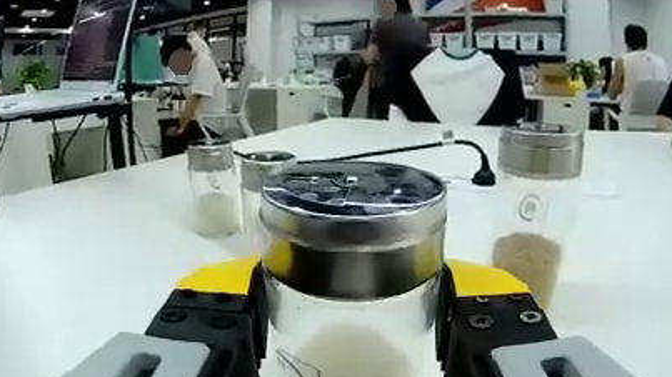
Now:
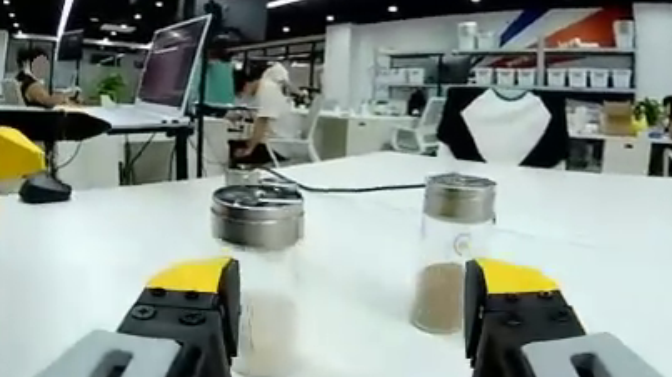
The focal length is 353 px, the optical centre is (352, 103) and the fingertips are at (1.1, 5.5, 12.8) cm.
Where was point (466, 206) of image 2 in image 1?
[559, 157]
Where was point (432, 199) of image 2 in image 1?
[507, 154]
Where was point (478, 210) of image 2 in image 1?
[571, 164]
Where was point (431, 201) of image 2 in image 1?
[505, 156]
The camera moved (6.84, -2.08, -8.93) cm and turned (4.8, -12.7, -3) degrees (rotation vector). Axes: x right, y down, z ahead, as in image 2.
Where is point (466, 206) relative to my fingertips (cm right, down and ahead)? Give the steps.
In image 1: (559, 157)
Lens distortion: too large to triangulate
Depth ≈ 22.5 cm
Right of the camera ≈ 7.8 cm
Down from the camera ≈ 7.0 cm
From the fingertips = (right, down, depth) − fingertips = (7.8, 7.0, 22.5) − (1.1, 5.5, 12.8) = (6.7, 1.5, 9.7) cm
Between the fingers? no
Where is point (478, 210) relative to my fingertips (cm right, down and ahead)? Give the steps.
In image 1: (571, 164)
Lens distortion: too large to triangulate
Depth ≈ 22.3 cm
Right of the camera ≈ 8.7 cm
Down from the camera ≈ 7.4 cm
From the fingertips = (right, down, depth) − fingertips = (8.7, 7.4, 22.3) − (1.1, 5.5, 12.8) = (7.6, 1.9, 9.5) cm
Between the fingers? no
